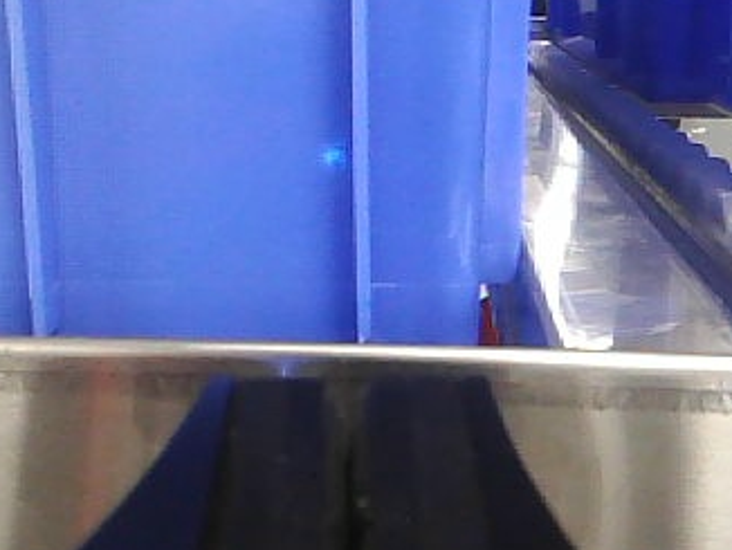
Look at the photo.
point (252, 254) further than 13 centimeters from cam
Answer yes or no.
Yes
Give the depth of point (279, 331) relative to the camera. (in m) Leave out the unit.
0.245
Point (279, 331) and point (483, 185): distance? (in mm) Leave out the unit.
55
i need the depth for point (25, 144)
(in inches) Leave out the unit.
8.7
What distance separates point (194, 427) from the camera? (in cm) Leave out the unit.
10.4
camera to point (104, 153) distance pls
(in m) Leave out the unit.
0.232
